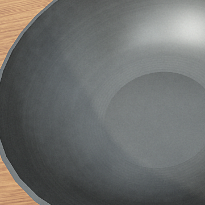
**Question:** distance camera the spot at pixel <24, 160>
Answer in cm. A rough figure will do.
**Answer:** The spot at pixel <24, 160> sits about 23cm away.

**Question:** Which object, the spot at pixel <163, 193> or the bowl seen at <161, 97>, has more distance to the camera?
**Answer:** I think the bowl seen at <161, 97>.

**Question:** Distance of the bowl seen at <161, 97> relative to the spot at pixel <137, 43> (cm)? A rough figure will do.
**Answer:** 5cm

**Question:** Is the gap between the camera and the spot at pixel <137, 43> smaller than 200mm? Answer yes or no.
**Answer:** no

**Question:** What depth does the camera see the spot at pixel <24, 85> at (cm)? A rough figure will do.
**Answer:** Roughly 27cm from the viewpoint.

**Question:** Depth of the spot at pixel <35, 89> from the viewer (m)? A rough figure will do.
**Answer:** Looks like 0.28m.

